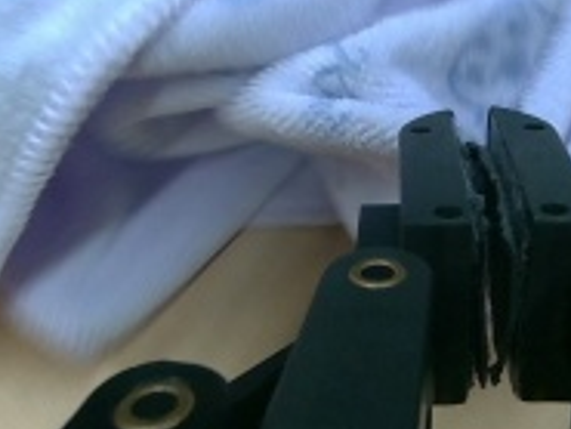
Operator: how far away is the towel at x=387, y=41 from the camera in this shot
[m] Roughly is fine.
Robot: 0.16 m.
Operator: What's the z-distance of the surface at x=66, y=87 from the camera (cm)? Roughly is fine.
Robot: 14 cm.
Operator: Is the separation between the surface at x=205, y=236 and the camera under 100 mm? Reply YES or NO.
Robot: NO.
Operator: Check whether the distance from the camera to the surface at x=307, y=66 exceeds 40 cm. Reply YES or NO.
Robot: NO.
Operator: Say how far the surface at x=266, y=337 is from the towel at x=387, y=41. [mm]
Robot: 81 mm.
